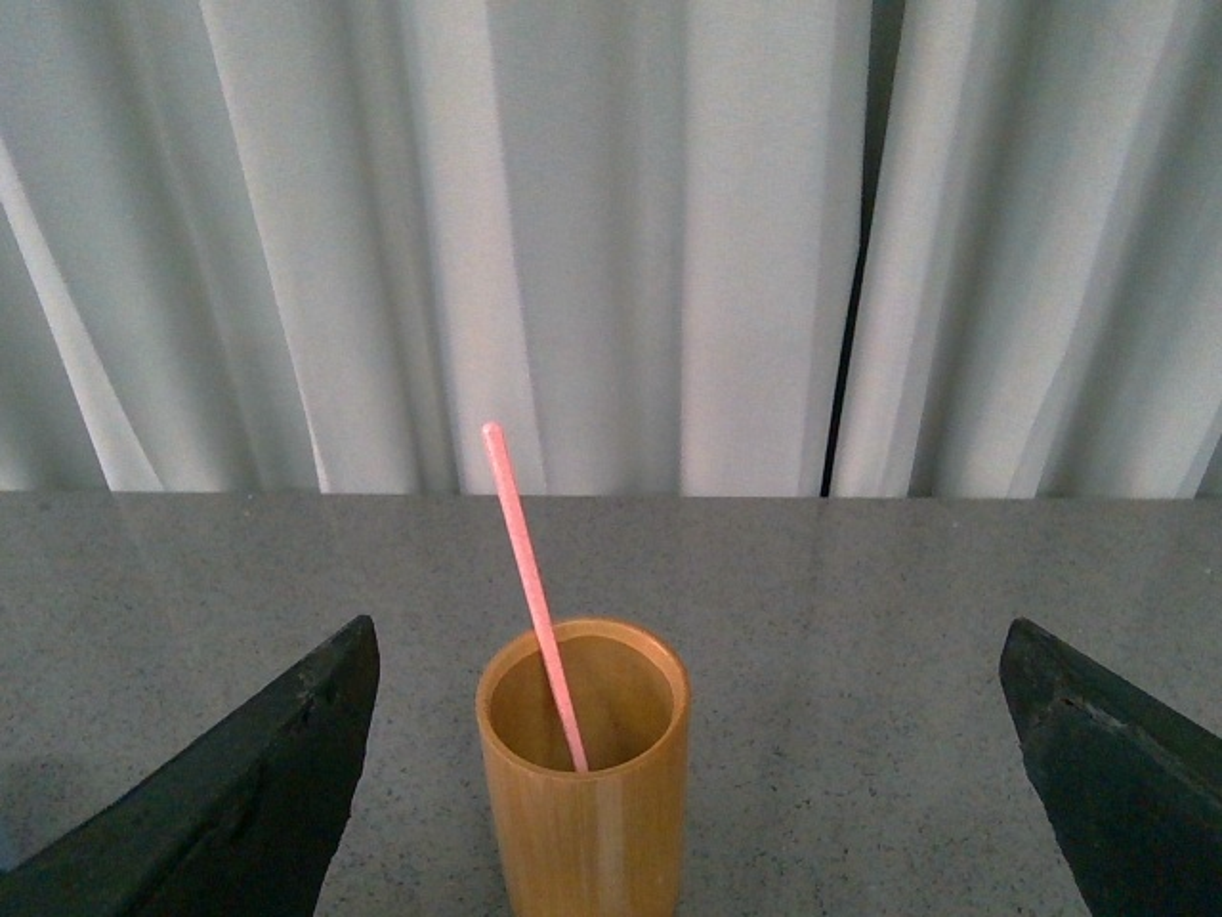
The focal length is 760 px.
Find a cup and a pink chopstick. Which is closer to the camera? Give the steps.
Cup: pixel (592, 841), depth ~ 27.1 cm
Pink chopstick: pixel (493, 438), depth ~ 30.5 cm
Comparison: 27.1 < 30.5
Closer: cup
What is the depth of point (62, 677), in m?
0.477
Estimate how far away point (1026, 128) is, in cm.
53.1
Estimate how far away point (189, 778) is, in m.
0.069
